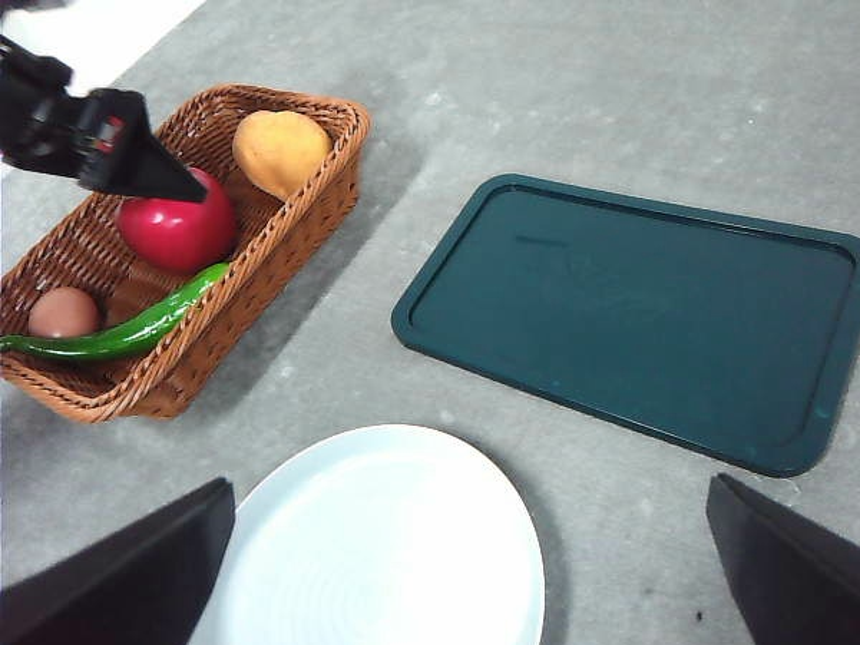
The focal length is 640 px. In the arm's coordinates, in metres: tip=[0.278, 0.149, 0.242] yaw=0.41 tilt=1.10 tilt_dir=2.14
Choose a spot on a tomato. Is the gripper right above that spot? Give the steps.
Tomato: pixel (177, 230)
Spot straight below the gripper: below the picture
Error right in the picture ≈ -0.257 m
Error up in the picture ≈ 0.305 m
Picture right, in the arm's axes = (cos(yaw), sin(yaw)) = (cos(0.41), sin(0.41)) = (0.917, 0.399)
Picture up, in the arm's axes = (-sin(yaw), cos(yaw)) = (-0.399, 0.917)
Move = error right * picture right + error up * picture up = -0.257 * (0.917, 0.399) + 0.305 * (-0.399, 0.917) = (-0.357, 0.177) m
Goal = tip + move = (0.278, 0.149) + (-0.357, 0.177) = (-0.079, 0.326) m
Distance to move = sqrt((-0.357)^2 + 0.177^2) = 0.398 m
Lined up (within 0.02 m)? 0.398 >= 0.02, so no
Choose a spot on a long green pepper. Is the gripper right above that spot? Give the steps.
Long green pepper: pixel (131, 330)
Spot straight below the gripper: below the picture
Error right in the picture ≈ -0.284 m
Error up in the picture ≈ 0.234 m
Picture right, in the arm's axes = (cos(yaw), sin(yaw)) = (cos(0.41), sin(0.41)) = (0.917, 0.399)
Picture up, in the arm's axes = (-sin(yaw), cos(yaw)) = (-0.399, 0.917)
Move = error right * picture right + error up * picture up = -0.284 * (0.917, 0.399) + 0.234 * (-0.399, 0.917) = (-0.354, 0.101) m
Goal = tip + move = (0.278, 0.149) + (-0.354, 0.101) = (-0.076, 0.250) m
Distance to move = sqrt((-0.354)^2 + 0.101^2) = 0.368 m
Lined up (within 0.02 m)? 0.368 >= 0.02, so no
